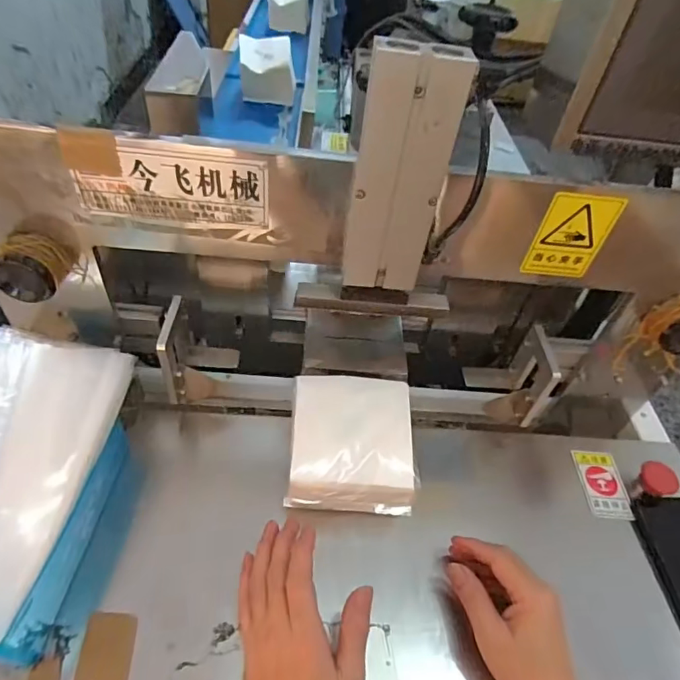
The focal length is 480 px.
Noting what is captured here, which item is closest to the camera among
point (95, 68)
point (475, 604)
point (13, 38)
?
point (475, 604)

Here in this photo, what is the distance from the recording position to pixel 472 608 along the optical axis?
396 millimetres

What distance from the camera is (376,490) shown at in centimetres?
43.8

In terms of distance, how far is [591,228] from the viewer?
0.40m

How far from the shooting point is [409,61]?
28.7 centimetres

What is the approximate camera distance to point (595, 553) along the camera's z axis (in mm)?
794

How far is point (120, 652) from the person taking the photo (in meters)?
0.38

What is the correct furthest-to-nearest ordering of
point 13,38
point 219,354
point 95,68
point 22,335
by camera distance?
point 95,68, point 13,38, point 219,354, point 22,335

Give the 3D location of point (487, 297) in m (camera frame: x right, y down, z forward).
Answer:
(0.202, -0.058, 0.655)

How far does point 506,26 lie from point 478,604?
1.920 ft

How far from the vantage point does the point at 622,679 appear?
0.73 metres

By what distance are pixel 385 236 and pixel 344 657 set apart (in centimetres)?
31.8

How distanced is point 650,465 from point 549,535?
1.250 feet

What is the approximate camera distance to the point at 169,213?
38.8cm

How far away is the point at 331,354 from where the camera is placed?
0.57m

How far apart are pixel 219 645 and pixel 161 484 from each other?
21.6 cm

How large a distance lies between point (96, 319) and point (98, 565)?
0.26 meters

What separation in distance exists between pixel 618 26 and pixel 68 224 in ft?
1.47

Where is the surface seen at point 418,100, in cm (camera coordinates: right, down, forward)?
(5.0, -15.1, 30.2)

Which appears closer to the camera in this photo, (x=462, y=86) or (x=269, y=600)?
(x=462, y=86)

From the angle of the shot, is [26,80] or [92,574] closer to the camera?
[92,574]

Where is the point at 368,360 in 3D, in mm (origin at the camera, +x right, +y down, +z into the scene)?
(35, 25, 575)
